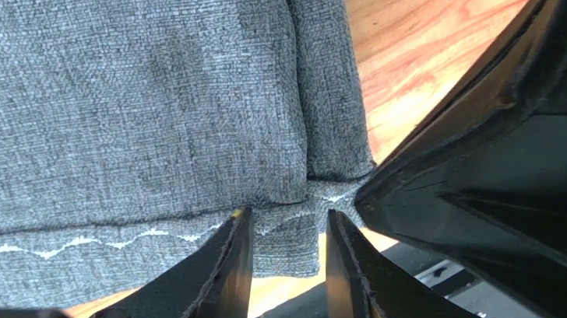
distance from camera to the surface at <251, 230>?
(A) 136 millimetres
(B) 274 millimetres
A
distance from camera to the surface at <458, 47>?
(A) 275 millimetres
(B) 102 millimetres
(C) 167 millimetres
C
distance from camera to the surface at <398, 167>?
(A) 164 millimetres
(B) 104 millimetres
B
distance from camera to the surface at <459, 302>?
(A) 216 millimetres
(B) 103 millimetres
A
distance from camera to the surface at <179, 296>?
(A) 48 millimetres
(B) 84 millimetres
B
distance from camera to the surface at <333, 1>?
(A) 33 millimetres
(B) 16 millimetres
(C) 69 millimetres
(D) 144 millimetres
D
